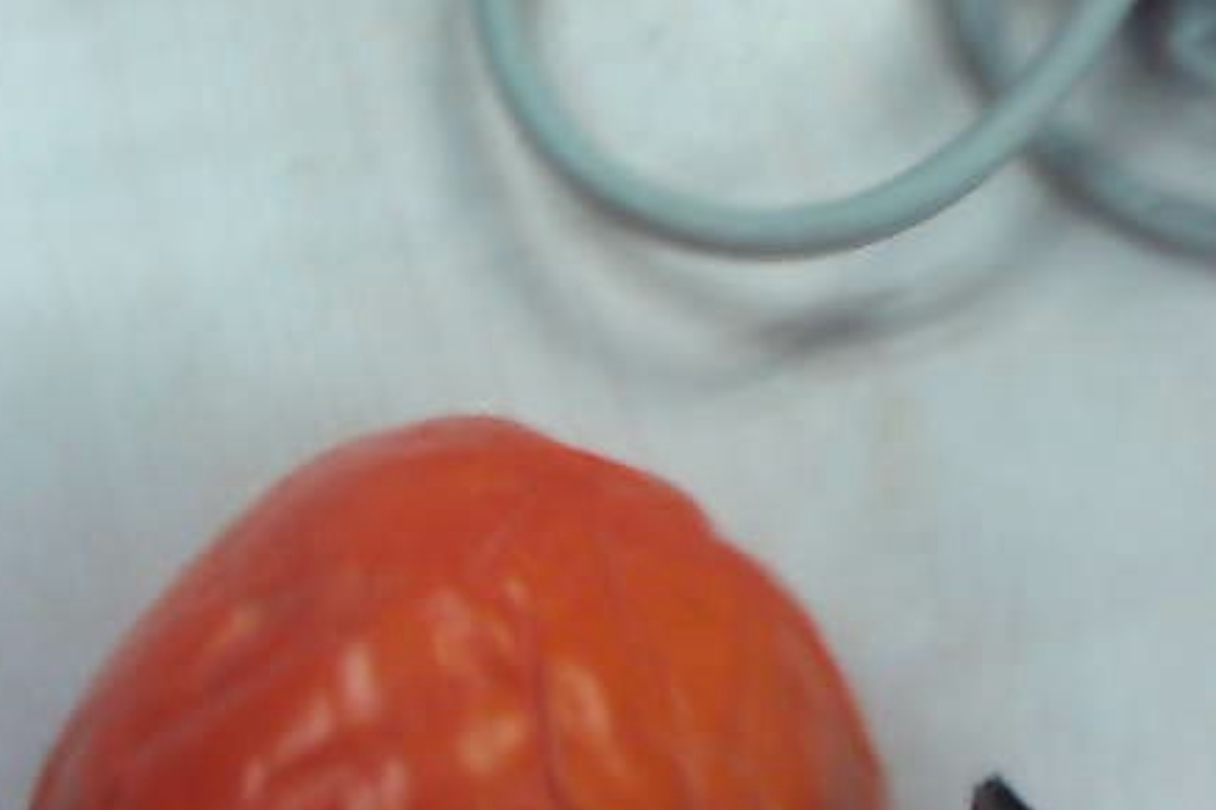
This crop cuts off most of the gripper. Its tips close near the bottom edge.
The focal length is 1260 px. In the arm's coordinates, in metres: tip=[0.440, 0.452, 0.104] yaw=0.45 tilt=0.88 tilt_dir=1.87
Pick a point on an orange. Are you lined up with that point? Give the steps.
Orange: at (457, 711)
Where the gripper would land if lowered vertically: (479, 797)
Offset right in the image ~ -0.002 m
Offset up in the image ~ 0.007 m
Image right, in the arm's axes = (cos(yaw), sin(yaw)) = (cos(0.45), sin(0.45)) = (0.900, 0.435)
Image up, in the arm's axes = (-sin(yaw), cos(yaw)) = (-0.435, 0.900)
Move = offset right * image right + offset up * image up = -0.002 * (0.900, 0.435) + 0.007 * (-0.435, 0.900) = (-0.005, 0.005) m
Goal = tip + move = (0.440, 0.452) + (-0.005, 0.005) = (0.435, 0.457) m
Length of the move = sqrt((-0.005)**2 + 0.005**2) = 0.007 m
Lined up (within 0.02 m)? 0.007 < 0.02, so yes
